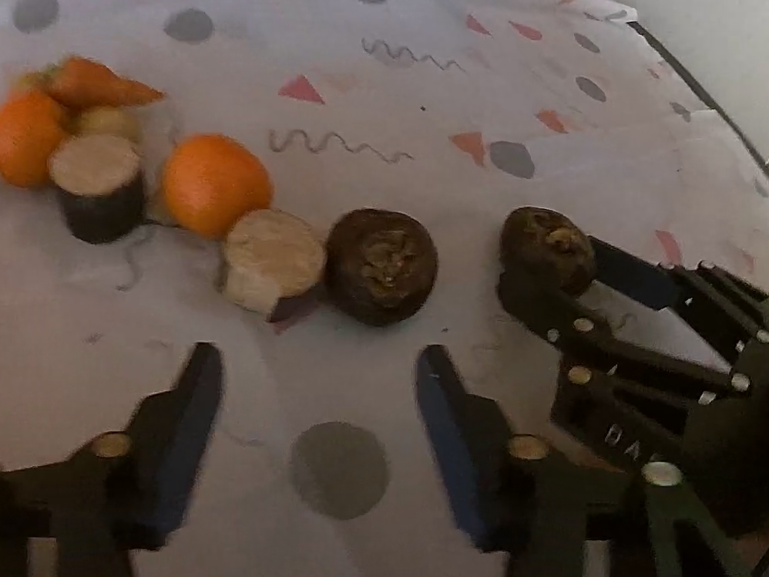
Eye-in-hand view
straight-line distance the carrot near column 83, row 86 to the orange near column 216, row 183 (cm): 7.6
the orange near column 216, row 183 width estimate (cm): 3.5
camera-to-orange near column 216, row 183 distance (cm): 15.5
